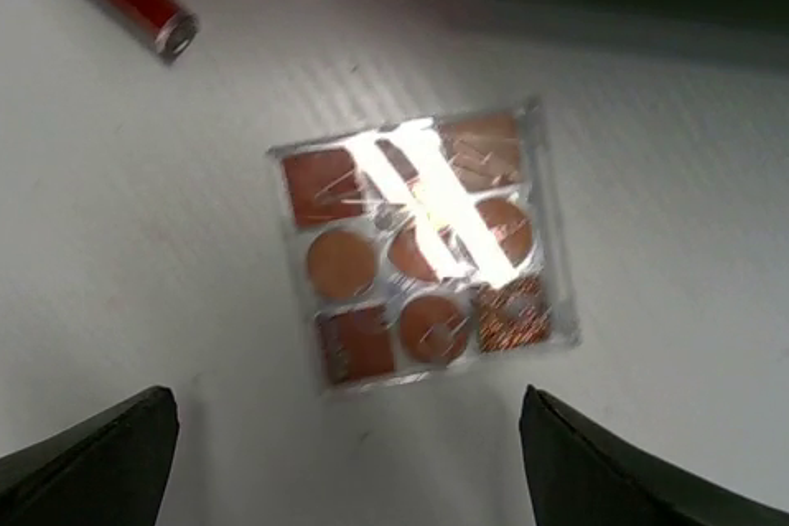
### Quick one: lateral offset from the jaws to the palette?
Right: 0.8 inches

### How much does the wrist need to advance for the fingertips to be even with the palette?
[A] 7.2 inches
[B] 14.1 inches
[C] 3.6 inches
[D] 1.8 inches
D

